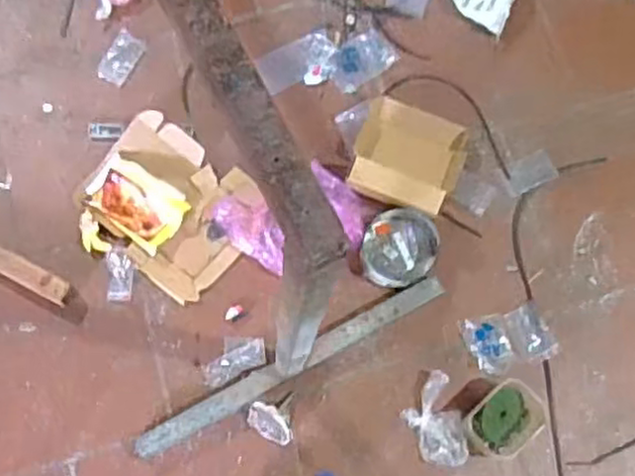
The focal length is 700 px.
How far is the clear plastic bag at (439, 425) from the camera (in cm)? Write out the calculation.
Edges: (429, 371), (460, 467)
Real size ≈ 18.7 cm
Size in pixels = √((460 − 429)² + (467 − 371)²) = 101 px
Distance from the camera = focal length × real size / size in pixels = 700 × 18.7 / 101 = 129.6 cm
